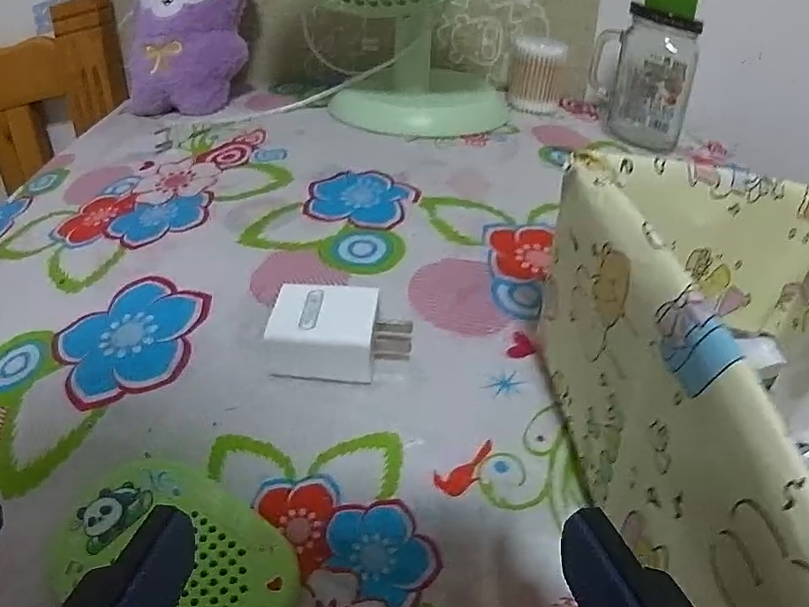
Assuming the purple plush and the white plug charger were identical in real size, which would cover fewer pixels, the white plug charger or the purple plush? the purple plush
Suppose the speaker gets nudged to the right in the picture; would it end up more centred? yes
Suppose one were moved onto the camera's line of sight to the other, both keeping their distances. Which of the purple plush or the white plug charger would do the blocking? the white plug charger
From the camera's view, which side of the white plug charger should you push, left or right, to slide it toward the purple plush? right
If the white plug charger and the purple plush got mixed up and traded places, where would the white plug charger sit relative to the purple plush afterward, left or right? left
